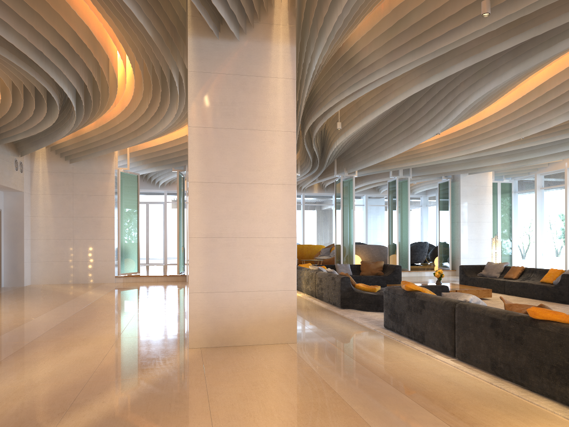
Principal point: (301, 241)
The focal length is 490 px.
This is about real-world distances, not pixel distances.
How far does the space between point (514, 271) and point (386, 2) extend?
7.69 meters

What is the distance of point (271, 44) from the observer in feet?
18.9

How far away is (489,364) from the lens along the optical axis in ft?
14.3

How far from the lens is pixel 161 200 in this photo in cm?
2212

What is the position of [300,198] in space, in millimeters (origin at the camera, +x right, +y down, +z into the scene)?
(-32, -2094, 23595)

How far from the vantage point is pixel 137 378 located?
432cm

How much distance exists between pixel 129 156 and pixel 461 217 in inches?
436

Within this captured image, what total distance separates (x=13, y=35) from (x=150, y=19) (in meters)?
1.78

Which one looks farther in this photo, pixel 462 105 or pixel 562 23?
pixel 462 105

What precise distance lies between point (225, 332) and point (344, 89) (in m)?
4.32

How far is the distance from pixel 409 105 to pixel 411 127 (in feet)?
4.33

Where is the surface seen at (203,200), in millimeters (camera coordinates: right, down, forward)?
(-1111, -471, 5590)

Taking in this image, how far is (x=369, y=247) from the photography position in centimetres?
1926

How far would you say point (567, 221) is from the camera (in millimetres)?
15484

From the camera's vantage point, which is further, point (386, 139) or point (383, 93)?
point (386, 139)

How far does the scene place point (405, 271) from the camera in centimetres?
1683

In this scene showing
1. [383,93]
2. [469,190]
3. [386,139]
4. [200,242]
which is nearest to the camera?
[200,242]

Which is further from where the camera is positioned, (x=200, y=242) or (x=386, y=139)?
(x=386, y=139)

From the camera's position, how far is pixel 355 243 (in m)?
22.3

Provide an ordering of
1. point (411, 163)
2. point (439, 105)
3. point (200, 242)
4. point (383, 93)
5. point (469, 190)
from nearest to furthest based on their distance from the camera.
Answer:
point (200, 242)
point (383, 93)
point (439, 105)
point (411, 163)
point (469, 190)

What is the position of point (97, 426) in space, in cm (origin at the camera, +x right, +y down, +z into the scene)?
(-133, 120, 321)

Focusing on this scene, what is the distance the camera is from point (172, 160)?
14814mm

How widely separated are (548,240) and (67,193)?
15.4 meters
